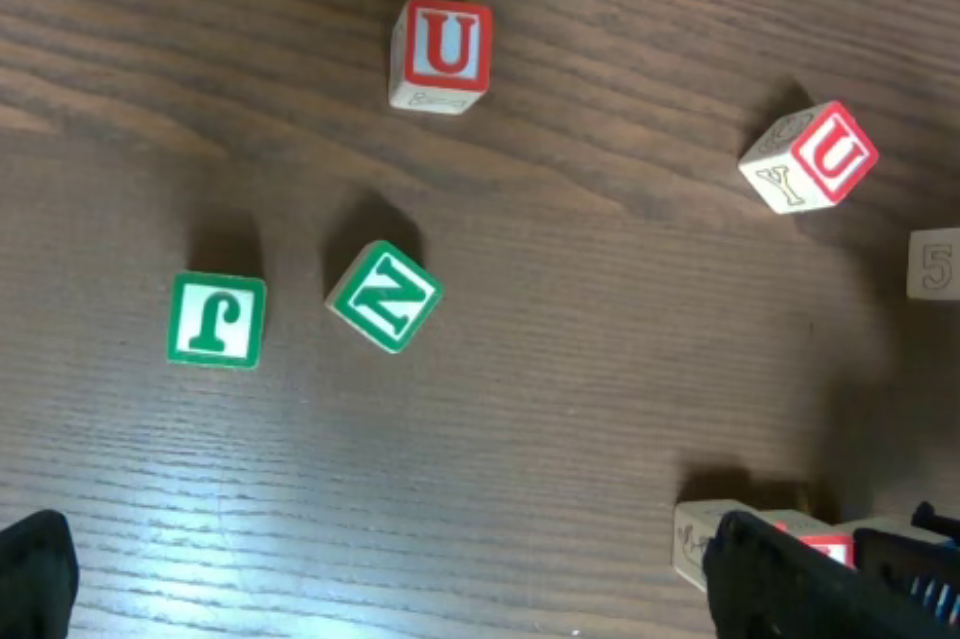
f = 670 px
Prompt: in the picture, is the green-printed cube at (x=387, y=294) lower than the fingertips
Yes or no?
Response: No.

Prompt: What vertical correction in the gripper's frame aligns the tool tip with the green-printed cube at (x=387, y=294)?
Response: 2.2 centimetres down.

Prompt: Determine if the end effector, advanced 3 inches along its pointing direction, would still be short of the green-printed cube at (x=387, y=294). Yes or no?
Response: Yes.

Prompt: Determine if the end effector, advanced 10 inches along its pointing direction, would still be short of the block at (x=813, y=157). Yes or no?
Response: No.

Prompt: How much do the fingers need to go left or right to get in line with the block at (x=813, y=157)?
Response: 16.5 centimetres right.

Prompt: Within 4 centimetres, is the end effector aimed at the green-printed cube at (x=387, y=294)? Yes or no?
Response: Yes.

